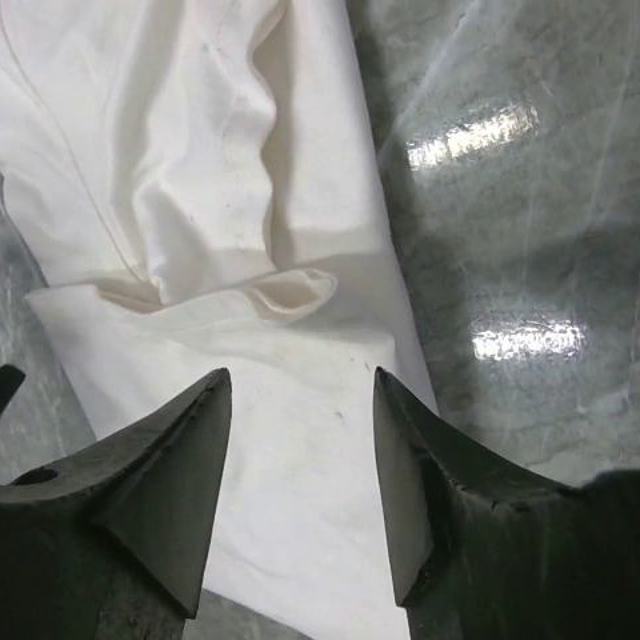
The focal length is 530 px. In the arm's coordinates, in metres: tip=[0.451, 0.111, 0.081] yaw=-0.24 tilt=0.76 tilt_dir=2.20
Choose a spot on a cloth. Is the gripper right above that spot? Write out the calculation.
Cloth: pixel (179, 143)
Spot straight below the gripper: (384, 325)
Gap right in the image ≈ -0.107 m
Gap up in the image ≈ 0.055 m
Image right, in the arm's axes = (cos(yaw), sin(yaw)) = (cos(-0.24), sin(-0.24)) = (0.971, -0.238)
Image up, in the arm's axes = (-sin(yaw), cos(yaw)) = (0.238, 0.971)
Move = gap right × image right + gap up × image up = -0.107 × (0.971, -0.238) + 0.055 × (0.238, 0.971) = (-0.091, 0.079) m
New position = tip + move = (0.451, 0.111) + (-0.091, 0.079) = (0.360, 0.190) m
Length of the move = √((-0.091)² + 0.079²) = 0.121 m
Lined up (within 0.02 m)? 0.121 ≥ 0.02, so no
